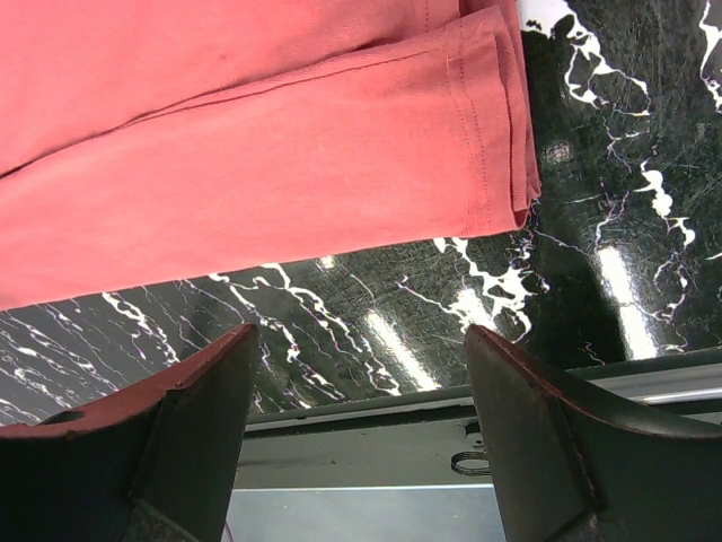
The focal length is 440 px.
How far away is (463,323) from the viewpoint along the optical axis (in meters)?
0.313

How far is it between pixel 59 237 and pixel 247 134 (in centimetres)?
20.4

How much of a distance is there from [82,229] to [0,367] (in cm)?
38.7

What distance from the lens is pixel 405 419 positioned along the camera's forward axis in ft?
1.374

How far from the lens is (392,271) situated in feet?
0.967

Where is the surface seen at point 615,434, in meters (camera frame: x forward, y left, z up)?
(0.062, -0.035, -0.022)

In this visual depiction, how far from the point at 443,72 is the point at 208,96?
4.85 inches

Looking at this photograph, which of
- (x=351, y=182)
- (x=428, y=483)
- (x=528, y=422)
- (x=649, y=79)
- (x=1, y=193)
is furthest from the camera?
(x=428, y=483)

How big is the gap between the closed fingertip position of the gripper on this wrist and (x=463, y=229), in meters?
0.121

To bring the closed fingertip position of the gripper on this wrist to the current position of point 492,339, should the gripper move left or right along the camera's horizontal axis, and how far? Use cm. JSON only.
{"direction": "right", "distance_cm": 3.8}

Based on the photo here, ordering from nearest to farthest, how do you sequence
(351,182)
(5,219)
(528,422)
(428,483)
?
(528,422) → (351,182) → (5,219) → (428,483)

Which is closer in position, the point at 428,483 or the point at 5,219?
the point at 5,219

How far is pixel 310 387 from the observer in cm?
41.9

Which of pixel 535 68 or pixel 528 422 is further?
pixel 535 68

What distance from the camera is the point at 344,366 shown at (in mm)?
382

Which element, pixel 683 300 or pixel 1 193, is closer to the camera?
pixel 683 300

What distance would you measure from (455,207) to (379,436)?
0.956ft

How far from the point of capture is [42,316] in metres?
0.449

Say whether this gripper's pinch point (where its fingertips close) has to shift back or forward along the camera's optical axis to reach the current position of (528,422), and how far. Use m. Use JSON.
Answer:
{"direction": "back", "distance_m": 0.055}

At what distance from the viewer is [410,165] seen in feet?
0.758

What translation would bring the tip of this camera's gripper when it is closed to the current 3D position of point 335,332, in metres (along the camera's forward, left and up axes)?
(0.203, 0.022, -0.026)

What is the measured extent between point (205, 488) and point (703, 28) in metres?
0.233

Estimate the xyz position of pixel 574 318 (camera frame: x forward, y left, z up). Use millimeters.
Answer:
(286, -136, -28)

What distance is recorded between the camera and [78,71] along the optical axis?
240 millimetres

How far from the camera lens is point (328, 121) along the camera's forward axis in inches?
8.82

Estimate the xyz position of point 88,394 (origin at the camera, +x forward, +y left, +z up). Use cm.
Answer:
(55.9, 35.4, -15.2)

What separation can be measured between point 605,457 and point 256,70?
0.217m
